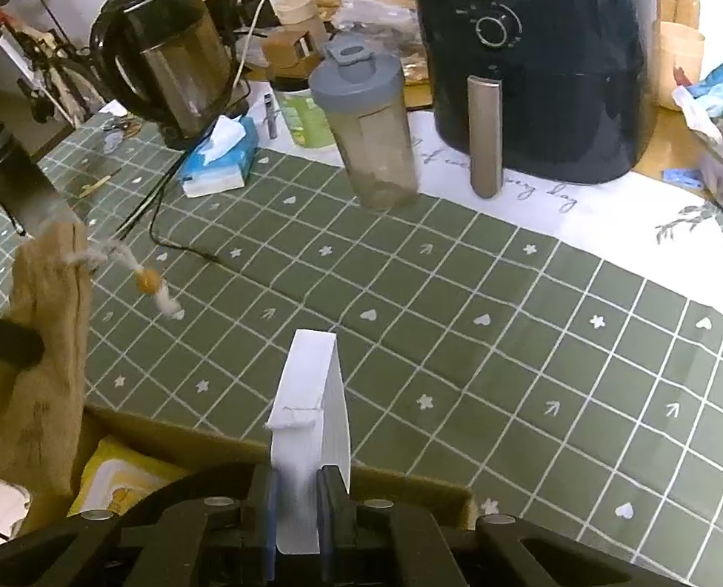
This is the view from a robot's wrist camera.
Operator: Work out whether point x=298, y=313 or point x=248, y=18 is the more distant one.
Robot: point x=248, y=18
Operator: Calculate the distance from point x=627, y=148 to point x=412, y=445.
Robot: about 38.5 cm
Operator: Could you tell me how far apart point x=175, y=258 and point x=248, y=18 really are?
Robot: about 52.3 cm
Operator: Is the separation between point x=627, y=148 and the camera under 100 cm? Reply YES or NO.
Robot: YES
